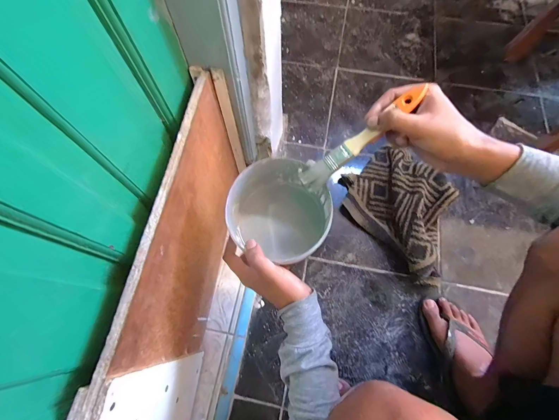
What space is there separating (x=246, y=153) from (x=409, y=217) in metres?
0.38

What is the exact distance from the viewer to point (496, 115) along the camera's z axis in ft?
2.56

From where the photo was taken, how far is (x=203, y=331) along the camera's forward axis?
21.17 inches

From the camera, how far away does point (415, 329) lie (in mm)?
571

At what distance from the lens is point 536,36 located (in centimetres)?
87.0

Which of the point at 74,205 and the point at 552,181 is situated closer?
the point at 74,205

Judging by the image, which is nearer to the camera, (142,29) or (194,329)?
(142,29)

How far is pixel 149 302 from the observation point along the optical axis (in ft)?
1.03

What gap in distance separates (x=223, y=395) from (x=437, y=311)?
454 mm

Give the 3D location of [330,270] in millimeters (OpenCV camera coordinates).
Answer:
(117, 137, 619)

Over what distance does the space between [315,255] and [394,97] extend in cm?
39.7

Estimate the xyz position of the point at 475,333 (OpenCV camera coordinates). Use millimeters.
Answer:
(379, 238, 523)

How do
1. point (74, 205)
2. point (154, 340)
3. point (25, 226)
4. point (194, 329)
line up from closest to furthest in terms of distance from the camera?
point (25, 226) → point (74, 205) → point (154, 340) → point (194, 329)

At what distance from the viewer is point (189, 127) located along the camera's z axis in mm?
363

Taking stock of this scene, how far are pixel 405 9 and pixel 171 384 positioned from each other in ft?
4.16

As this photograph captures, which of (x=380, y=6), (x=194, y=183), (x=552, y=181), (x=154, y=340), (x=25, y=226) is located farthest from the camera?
(x=380, y=6)

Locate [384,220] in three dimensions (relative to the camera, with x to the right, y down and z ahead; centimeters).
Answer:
(24.9, 2.6, 64.5)

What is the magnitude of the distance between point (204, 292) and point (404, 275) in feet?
1.42

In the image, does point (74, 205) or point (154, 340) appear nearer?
point (74, 205)

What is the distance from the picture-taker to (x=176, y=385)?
0.41 meters

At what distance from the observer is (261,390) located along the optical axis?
526 millimetres

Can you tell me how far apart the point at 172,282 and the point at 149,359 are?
92mm

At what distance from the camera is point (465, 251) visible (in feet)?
2.06
